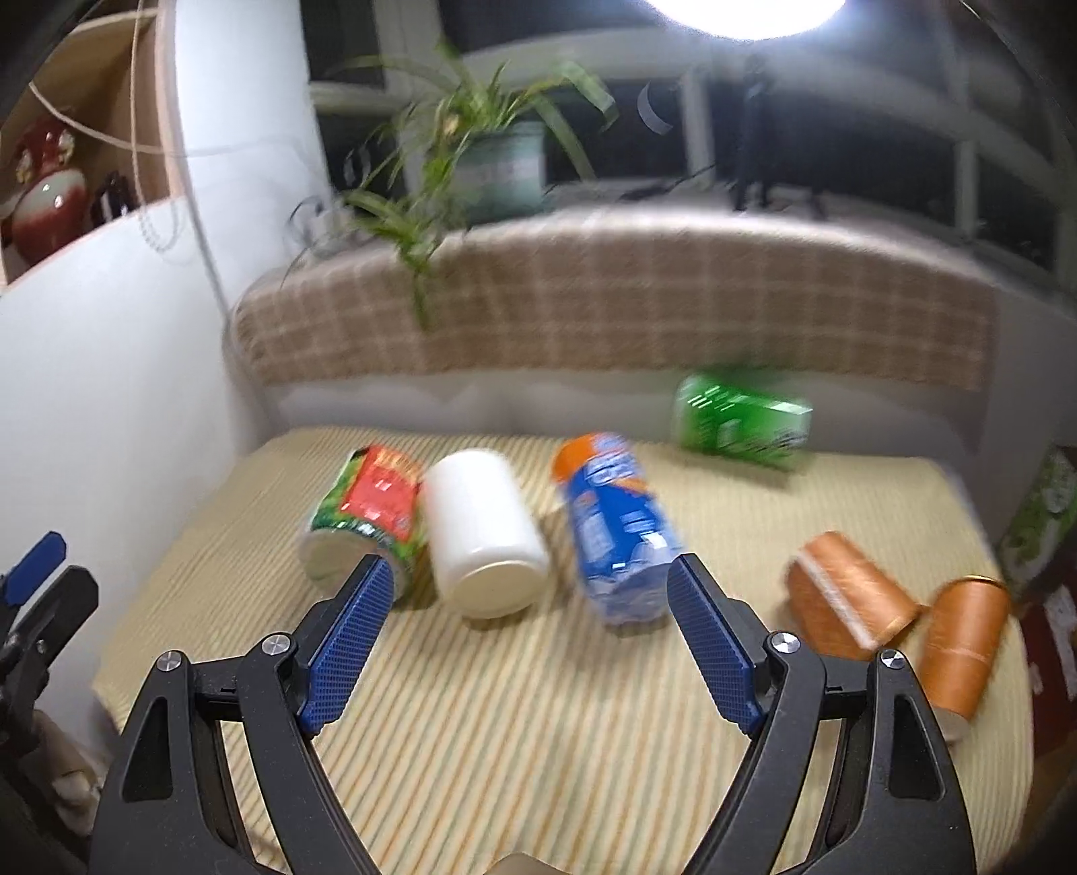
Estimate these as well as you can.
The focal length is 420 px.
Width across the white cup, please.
about 6.6 cm
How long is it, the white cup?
about 11.3 cm
